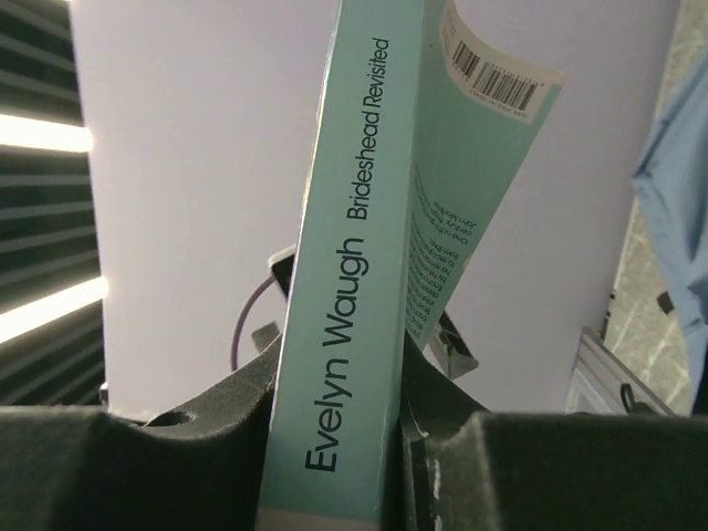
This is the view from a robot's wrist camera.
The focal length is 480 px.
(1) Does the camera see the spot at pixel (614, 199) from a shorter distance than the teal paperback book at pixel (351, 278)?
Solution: No.
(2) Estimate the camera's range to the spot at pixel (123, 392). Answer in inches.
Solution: 37.0 inches.
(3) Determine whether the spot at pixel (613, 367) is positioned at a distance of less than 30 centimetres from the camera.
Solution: No.
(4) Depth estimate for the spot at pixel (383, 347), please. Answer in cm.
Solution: 8.3 centimetres.
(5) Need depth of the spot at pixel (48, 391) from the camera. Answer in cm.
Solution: 275.0 centimetres.
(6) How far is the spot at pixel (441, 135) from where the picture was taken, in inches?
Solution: 5.8 inches.
